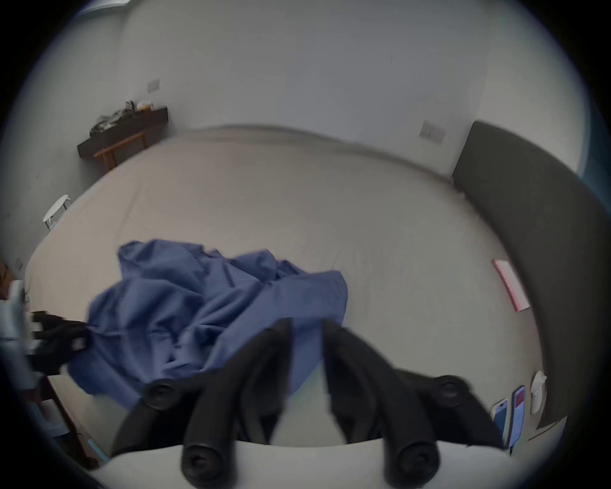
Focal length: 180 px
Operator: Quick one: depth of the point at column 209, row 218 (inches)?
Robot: Maybe 14.3 in.
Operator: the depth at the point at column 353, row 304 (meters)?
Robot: I'd say 0.265 m.
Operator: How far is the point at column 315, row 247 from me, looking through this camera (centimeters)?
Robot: 34.2 cm from the camera.
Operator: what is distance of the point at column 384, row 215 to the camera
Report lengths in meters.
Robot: The depth is 0.454 m.
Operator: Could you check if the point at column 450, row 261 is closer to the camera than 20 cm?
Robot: No
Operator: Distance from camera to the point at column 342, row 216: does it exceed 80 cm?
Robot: No
